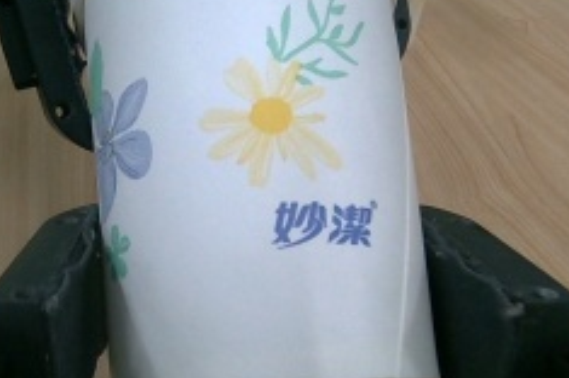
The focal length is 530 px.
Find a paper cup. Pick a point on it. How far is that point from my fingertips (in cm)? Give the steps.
Where the fingertips would meet: at (253, 255), depth ≈ 11.2 cm
Paper cup: at (260, 207), depth ≈ 7.1 cm
Ahead = object depth - fingertip depth = 7.1 - 11.2 = -4.1 cm
Right of the fingertips ≈ -0.2 cm
Down from the fingertips ≈ -1.0 cm
Distance = sqrt(ahead^2 + right^2 + down^2) = sqrt((-4.1)^2 + (-0.2)^2 + (-1.0)^2) = 4.2 cm
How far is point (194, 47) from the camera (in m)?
0.07
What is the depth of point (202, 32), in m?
0.07
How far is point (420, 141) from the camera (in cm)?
28.5
